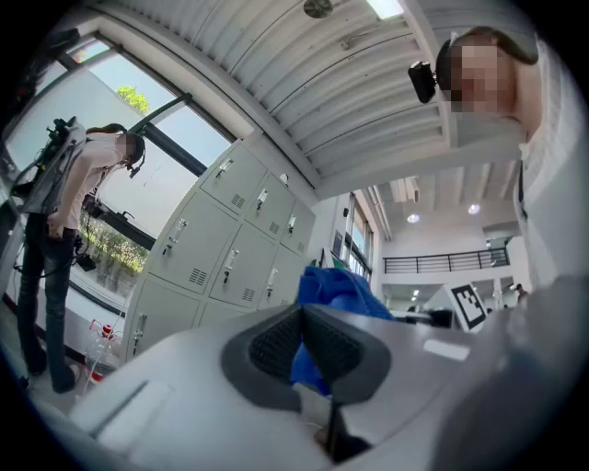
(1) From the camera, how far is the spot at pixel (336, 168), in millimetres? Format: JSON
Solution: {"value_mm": 1948}
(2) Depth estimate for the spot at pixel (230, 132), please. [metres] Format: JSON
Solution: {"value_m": 1.439}
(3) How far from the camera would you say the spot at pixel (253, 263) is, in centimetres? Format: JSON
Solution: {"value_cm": 77.2}
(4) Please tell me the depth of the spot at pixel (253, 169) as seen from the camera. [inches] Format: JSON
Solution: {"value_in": 32.7}
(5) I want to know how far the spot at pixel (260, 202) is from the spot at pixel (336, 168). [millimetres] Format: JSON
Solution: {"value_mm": 1594}
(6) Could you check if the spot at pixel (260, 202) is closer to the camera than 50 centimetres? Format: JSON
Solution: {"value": false}
